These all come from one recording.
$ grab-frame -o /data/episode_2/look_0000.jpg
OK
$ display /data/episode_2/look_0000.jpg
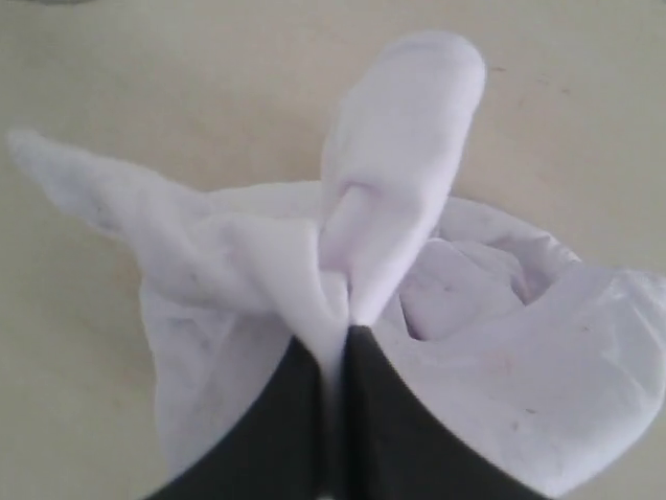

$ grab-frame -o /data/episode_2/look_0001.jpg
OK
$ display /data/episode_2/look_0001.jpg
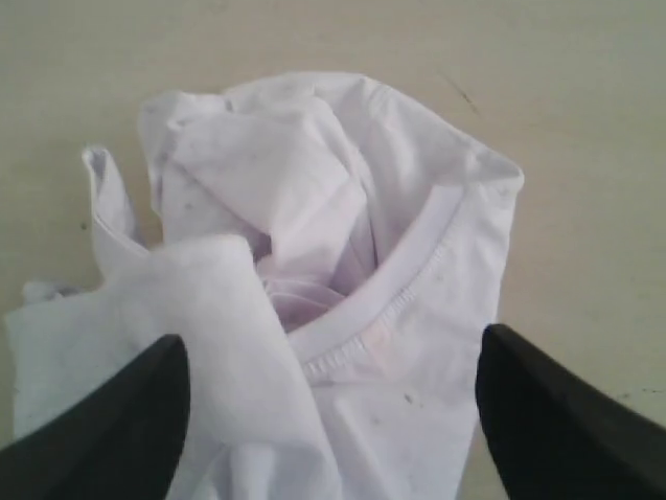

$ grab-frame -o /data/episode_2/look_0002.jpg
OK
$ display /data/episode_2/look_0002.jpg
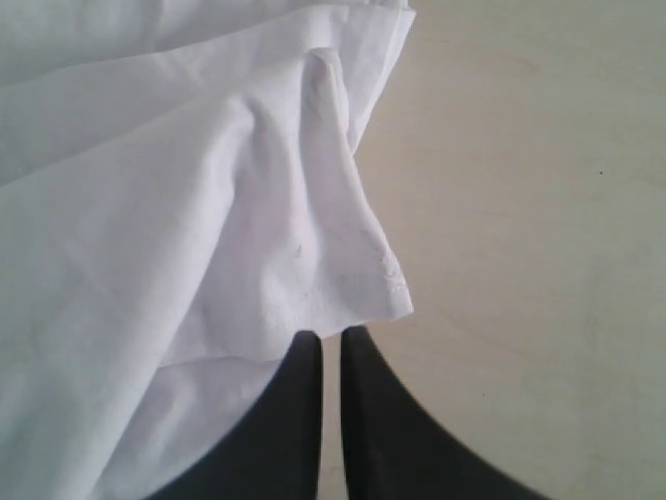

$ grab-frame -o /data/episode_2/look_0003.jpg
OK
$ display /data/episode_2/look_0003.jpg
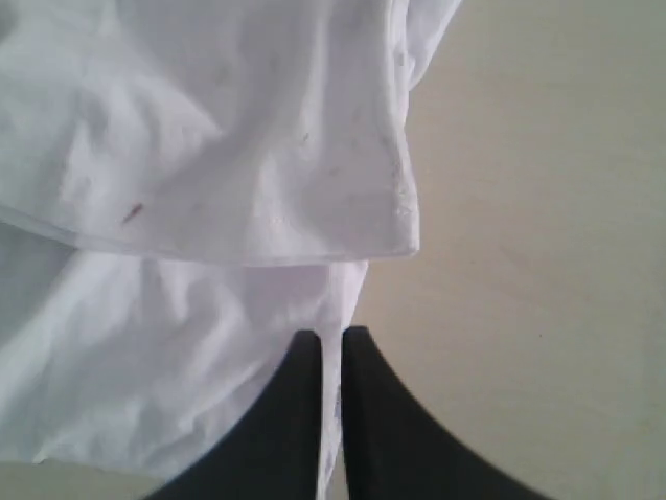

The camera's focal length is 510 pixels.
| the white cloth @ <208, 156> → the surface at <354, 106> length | 6 cm |
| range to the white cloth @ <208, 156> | 21 cm |
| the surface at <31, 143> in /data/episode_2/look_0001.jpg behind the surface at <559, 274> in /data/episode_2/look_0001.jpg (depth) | 8 cm |
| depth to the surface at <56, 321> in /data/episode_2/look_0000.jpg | 33 cm |
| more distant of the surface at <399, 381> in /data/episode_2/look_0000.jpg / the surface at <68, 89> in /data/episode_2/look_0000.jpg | the surface at <68, 89> in /data/episode_2/look_0000.jpg |
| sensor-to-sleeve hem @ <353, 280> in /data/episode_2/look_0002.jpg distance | 22 cm |
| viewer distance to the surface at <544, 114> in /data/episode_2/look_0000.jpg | 36 cm |
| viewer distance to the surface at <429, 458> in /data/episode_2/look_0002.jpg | 7 cm |
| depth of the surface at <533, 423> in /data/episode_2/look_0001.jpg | 9 cm |
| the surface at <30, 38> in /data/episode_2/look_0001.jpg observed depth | 40 cm |
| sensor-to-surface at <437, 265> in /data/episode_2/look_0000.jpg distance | 31 cm |
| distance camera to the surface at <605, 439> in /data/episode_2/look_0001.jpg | 7 cm |
